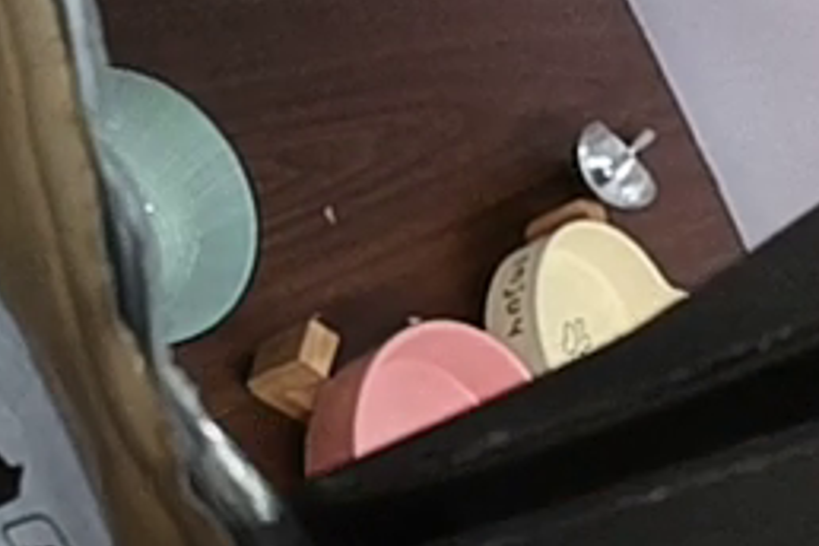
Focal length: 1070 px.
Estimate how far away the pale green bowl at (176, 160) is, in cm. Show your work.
Real size ≈ 10.0 cm
Edges: (147, 78), (224, 320)
Apparent size = √((224 - 147)² + (320 - 78)²) = 254 px
Distance = focal length × real size / apparent size = 1070 × 10.0 / 254 = 42.1 cm
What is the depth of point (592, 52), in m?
0.741
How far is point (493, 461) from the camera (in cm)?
9.0
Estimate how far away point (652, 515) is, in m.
0.080
